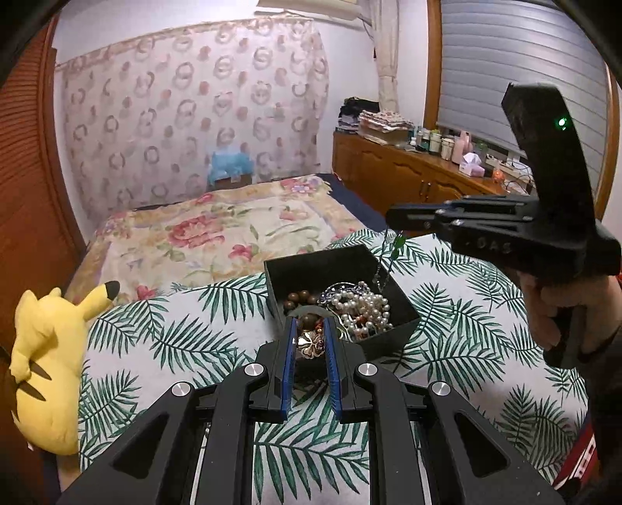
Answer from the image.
Prompt: Say whether pixel (x=287, y=175) is located less than 300 centimeters from the camera that shot this.
Response: yes

Prompt: Farther one, pixel (x=266, y=297) or pixel (x=254, y=383)?
Response: pixel (x=266, y=297)

Prompt: Guess how far pixel (x=171, y=158) is from the lens. (Unit: cm) A rough figure will do.
Response: ~155 centimeters

